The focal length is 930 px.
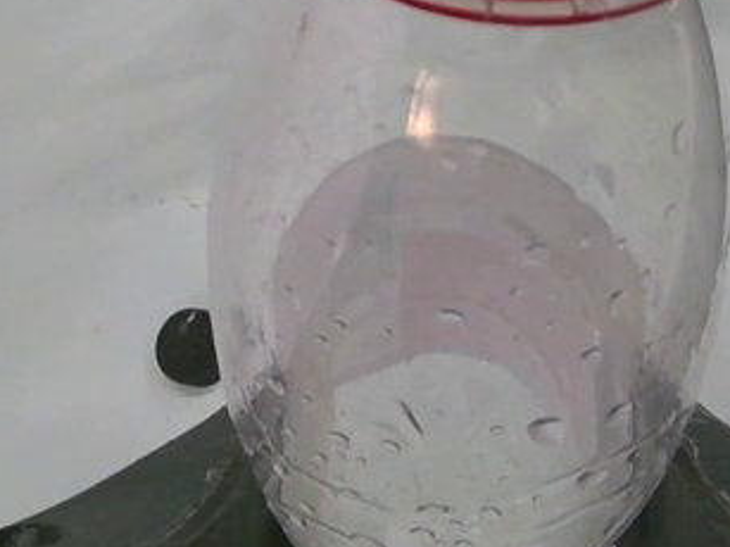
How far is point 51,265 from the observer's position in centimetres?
42.1

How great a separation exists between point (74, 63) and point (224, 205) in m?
0.121

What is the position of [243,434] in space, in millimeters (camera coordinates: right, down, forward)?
(-14, 19, 111)

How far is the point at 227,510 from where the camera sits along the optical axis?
9.2cm

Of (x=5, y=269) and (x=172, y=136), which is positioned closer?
(x=172, y=136)

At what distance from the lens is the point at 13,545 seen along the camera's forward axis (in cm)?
7.9

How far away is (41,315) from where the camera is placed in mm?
417

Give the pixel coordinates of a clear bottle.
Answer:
[472,372]

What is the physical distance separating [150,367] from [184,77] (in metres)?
0.124

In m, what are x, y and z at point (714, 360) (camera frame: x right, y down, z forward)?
(0.112, 0.028, 0.288)

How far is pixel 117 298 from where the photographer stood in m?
0.400

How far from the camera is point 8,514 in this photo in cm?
40.4

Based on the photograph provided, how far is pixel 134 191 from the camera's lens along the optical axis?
16.06 inches

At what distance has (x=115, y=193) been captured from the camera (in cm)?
41.2

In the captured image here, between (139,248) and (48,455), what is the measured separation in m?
0.092

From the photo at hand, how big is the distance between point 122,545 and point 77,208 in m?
0.362
